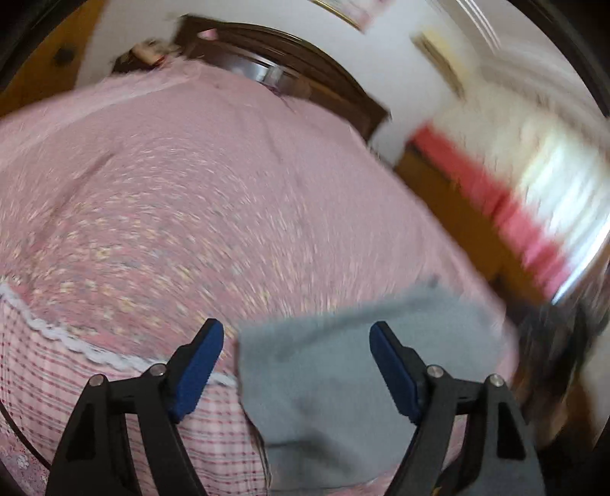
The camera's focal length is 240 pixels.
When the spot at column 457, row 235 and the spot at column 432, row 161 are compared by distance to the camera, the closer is the spot at column 457, row 235.
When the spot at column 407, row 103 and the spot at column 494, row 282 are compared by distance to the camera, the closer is the spot at column 494, row 282.
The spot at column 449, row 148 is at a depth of 7 feet.
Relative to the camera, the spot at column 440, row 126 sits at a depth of 7 feet.
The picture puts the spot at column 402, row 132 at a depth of 7 feet.
